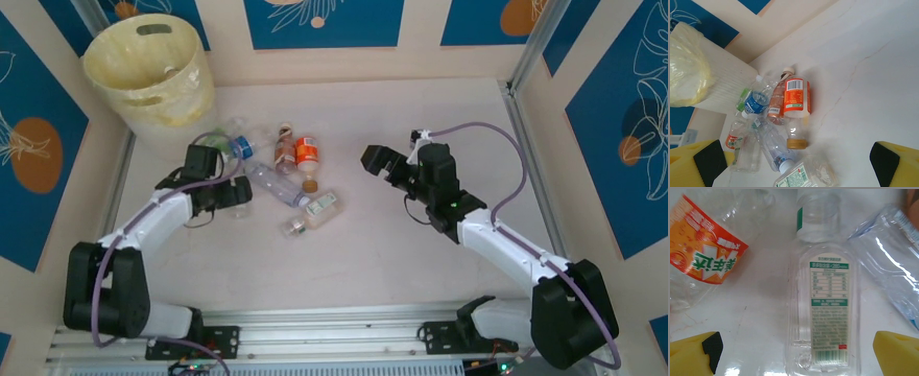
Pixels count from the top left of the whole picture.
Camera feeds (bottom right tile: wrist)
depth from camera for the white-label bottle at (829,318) The depth is 4.1 inches.
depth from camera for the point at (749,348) The depth is 6.0 inches.
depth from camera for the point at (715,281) The depth is 4.7 inches.
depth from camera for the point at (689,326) The depth is 5.8 inches.
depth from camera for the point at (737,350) The depth is 6.0 inches.
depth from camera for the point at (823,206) The depth is 5.2 inches.
